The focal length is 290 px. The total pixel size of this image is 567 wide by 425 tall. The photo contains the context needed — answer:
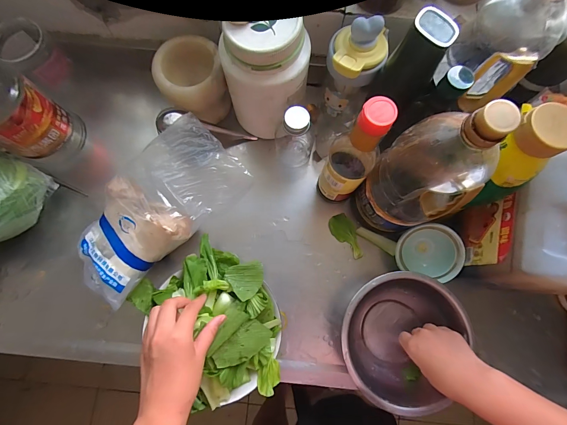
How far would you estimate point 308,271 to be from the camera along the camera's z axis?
49.2 centimetres

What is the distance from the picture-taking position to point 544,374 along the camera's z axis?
452 mm

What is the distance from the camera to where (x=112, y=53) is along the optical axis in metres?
0.57

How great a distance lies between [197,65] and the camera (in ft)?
1.64

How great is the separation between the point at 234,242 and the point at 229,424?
1069 millimetres

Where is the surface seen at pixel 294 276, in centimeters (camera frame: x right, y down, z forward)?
(1.9, 11.0, 49.5)

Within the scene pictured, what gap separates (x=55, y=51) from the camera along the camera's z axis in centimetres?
49.4

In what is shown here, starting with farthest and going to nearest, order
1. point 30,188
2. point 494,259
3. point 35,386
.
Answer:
1. point 35,386
2. point 30,188
3. point 494,259

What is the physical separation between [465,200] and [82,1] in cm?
64.1

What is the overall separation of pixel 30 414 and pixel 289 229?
1412 millimetres

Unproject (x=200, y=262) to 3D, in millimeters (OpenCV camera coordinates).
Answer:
(-124, 75, 429)

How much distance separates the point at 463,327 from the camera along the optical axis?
410 mm

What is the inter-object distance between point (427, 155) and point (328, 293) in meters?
0.28

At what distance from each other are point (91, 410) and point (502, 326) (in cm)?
153.9

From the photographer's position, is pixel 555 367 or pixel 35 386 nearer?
pixel 555 367

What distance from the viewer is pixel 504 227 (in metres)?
0.37

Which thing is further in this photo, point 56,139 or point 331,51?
point 56,139

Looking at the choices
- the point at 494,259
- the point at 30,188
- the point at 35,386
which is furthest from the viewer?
the point at 35,386

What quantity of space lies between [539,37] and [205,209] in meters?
0.44

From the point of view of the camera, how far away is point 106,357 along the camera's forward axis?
0.46m

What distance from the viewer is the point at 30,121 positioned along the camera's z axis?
0.43 m

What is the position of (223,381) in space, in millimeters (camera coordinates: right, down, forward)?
(-80, 226, 384)
